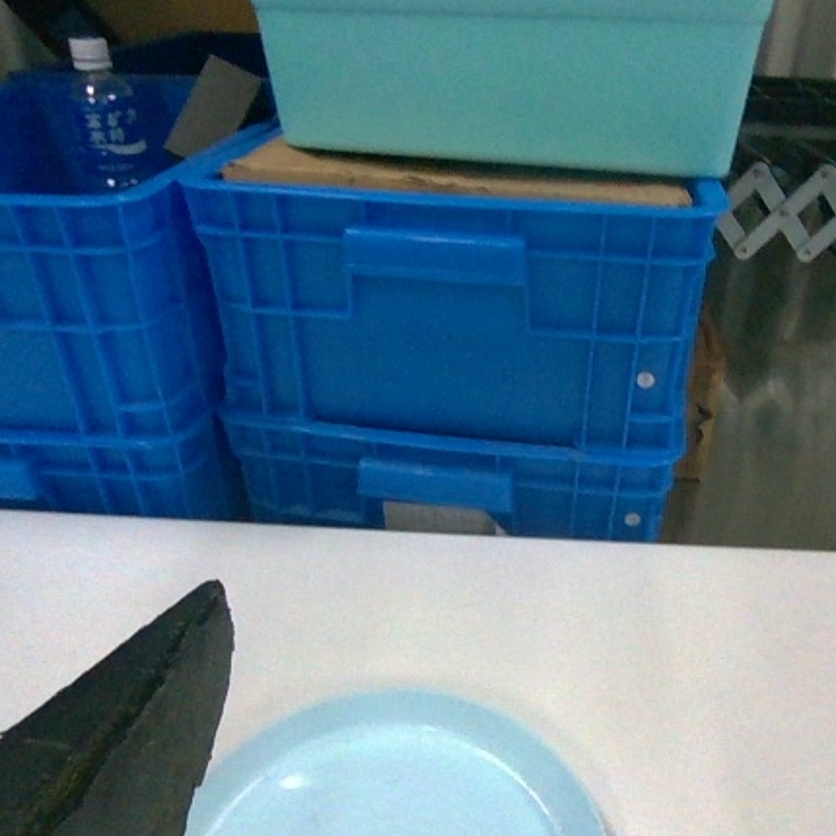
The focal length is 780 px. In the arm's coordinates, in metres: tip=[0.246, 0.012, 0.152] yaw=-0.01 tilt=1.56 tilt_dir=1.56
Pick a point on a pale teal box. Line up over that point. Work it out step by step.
Pale teal box: pixel (512, 69)
Spot straight below the gripper: below the picture
Gap right in the picture: about 0.000 m
Gap up in the picture: about 0.437 m
Picture right, in the arm's axes = (cos(yaw), sin(yaw)) = (cos(-0.01), sin(-0.01)) = (1.000, -0.010)
Picture up, in the arm's axes = (-sin(yaw), cos(yaw)) = (0.010, 1.000)
Move = gap right * picture right + gap up * picture up = 0.000 * (1.000, -0.010) + 0.437 * (0.010, 1.000) = (0.004, 0.437) m
New position = tip + move = (0.246, 0.012) + (0.004, 0.437) = (0.250, 0.449) m
Length of the move = sqrt(0.004^2 + 0.437^2) = 0.437 m
Already lined up (within 0.02 m)? 0.437 >= 0.02, so no
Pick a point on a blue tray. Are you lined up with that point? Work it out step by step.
Blue tray: pixel (397, 800)
Spot straight below the gripper: below the picture
Gap right in the picture: about -0.050 m
Gap up in the picture: about 0.139 m
Picture right, in the arm's axes = (cos(yaw), sin(yaw)) = (cos(-0.01), sin(-0.01)) = (1.000, -0.010)
Picture up, in the arm's axes = (-sin(yaw), cos(yaw)) = (0.010, 1.000)
Move = gap right * picture right + gap up * picture up = -0.050 * (1.000, -0.010) + 0.139 * (0.010, 1.000) = (-0.049, 0.140) m
New position = tip + move = (0.246, 0.012) + (-0.049, 0.140) = (0.197, 0.152) m
Length of the move = sqrt((-0.049)^2 + 0.140^2) = 0.148 m
Lined up (within 0.02 m)? 0.148 >= 0.02, so no
